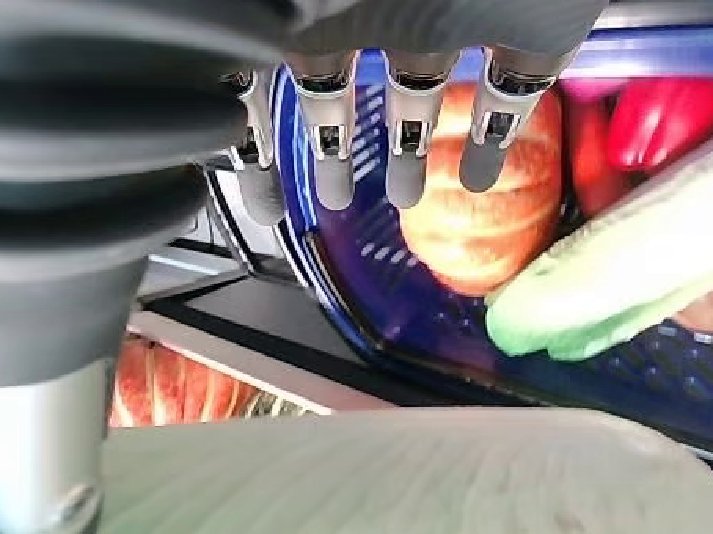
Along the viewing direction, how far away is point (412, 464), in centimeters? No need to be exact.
12 cm
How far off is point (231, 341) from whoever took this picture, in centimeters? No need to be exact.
58 cm
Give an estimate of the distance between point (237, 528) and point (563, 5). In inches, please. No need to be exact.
4 in
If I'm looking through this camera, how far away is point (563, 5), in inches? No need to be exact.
3 in
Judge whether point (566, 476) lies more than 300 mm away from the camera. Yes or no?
no
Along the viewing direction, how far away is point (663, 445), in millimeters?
141 mm
